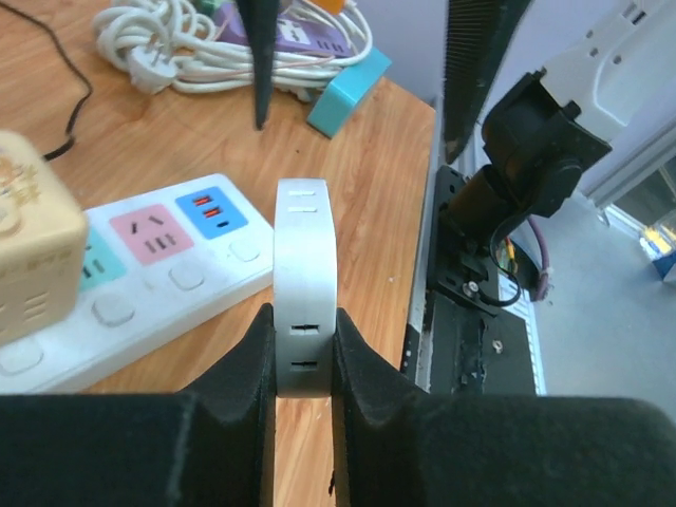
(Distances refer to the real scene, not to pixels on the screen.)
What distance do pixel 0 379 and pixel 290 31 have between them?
1.442 ft

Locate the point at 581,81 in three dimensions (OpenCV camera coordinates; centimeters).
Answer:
(17.2, -12.2, 33.3)

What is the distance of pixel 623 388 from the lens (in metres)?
0.44

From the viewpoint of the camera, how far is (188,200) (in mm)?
267

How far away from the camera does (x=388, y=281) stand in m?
0.36

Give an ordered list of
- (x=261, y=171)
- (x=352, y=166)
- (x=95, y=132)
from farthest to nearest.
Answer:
(x=352, y=166) > (x=261, y=171) > (x=95, y=132)

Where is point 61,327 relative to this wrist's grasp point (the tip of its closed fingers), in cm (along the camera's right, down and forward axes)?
(-10.7, 1.2, 3.6)

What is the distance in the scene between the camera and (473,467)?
0.03 meters

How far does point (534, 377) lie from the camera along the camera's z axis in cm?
37.5

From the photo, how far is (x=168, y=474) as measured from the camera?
33mm

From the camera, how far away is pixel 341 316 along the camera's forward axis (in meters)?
0.13

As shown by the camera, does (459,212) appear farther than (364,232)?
Yes

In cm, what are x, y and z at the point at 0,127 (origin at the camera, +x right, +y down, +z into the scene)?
(-20.8, -7.8, 26.7)

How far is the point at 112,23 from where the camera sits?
1.070ft

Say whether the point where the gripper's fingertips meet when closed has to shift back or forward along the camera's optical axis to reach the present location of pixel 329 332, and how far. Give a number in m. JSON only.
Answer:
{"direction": "back", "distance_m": 0.030}

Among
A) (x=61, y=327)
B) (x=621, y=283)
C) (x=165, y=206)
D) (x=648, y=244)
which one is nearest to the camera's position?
(x=61, y=327)

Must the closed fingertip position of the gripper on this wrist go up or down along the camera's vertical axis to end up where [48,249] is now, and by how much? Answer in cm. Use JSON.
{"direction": "up", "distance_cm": 2.1}

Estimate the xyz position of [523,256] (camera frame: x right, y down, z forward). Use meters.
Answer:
(0.198, 0.003, 0.499)

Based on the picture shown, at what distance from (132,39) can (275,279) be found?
0.31 m

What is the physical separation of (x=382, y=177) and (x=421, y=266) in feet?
0.35

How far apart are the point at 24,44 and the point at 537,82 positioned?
387mm

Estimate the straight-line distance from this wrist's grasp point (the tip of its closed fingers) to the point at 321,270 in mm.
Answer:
37

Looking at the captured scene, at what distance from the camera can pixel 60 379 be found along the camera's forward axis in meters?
0.17

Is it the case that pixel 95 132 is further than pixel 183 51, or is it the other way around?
pixel 183 51

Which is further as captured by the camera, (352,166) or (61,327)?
(352,166)

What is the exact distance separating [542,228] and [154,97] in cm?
45.8

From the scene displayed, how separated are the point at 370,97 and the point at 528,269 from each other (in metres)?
0.27
